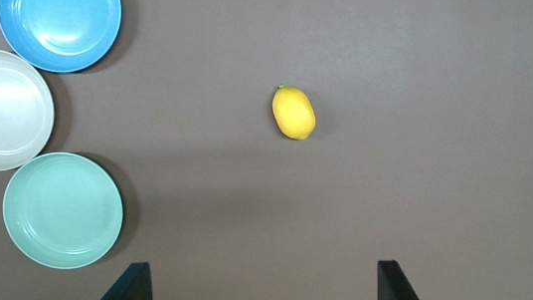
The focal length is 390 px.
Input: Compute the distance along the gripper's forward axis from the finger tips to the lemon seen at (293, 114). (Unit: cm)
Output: 42.7
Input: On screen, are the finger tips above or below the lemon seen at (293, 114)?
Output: below
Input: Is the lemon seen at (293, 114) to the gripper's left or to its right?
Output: right
